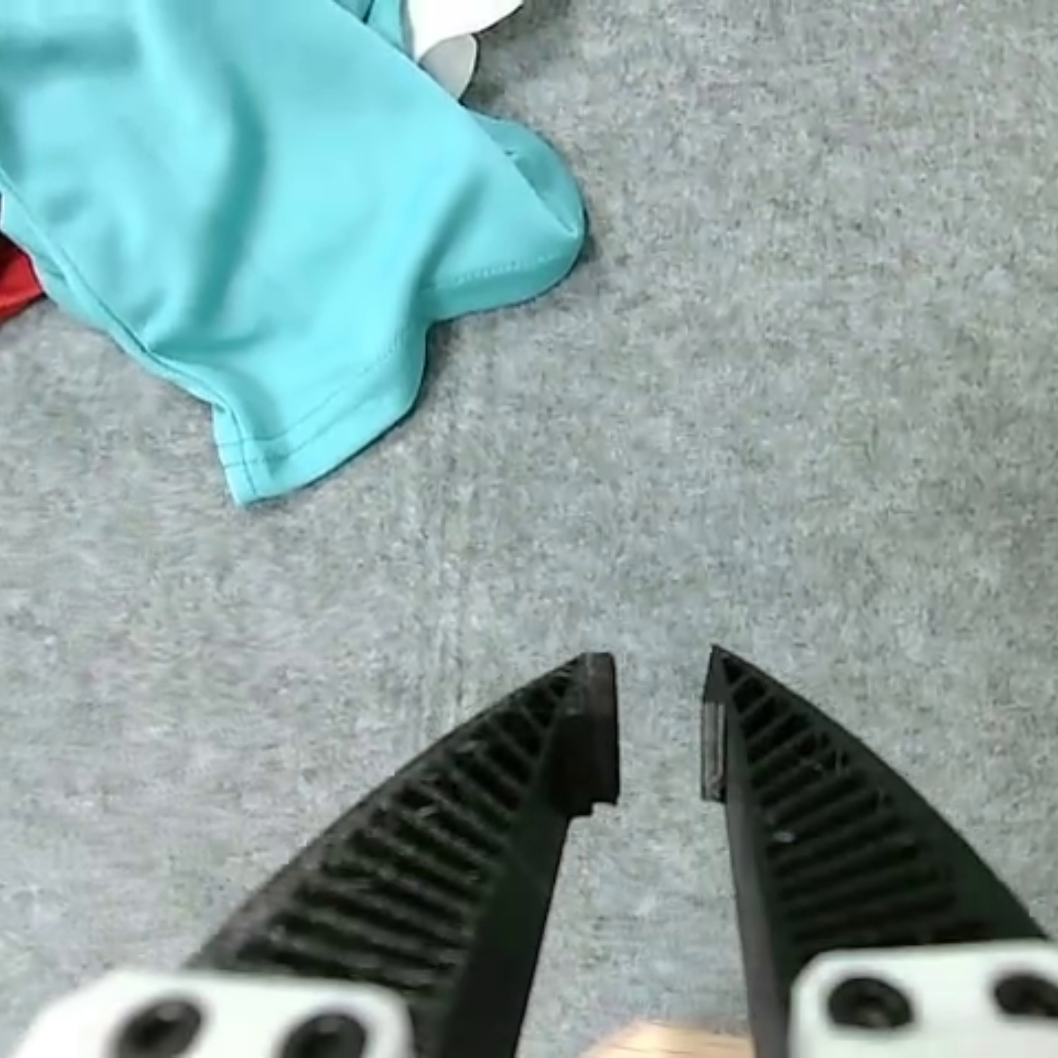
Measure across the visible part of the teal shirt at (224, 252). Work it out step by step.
Actual size ~ 16.0 cm
Endpoints: (25, 252), (580, 252)
Size in the image = 580 - 25 = 555 px
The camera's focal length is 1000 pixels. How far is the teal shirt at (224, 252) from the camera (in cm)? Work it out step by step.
Depth = focal length * actual size / size in the image = 1000 * 16.0 / 555 = 28.8 cm
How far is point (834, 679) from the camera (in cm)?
29.6
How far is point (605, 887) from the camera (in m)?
0.297
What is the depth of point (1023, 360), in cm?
30.0
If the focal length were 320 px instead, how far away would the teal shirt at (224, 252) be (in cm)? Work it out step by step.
Depth = focal length * actual size / size in the image = 320 * 16.0 / 555 = 9.2 cm
